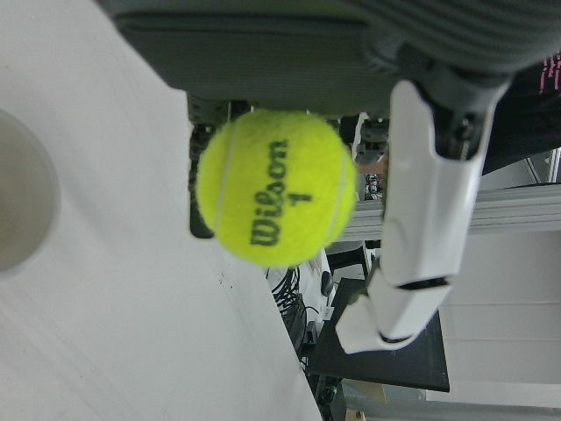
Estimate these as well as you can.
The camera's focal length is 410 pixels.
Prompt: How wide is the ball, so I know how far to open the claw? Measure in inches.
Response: 1.9in

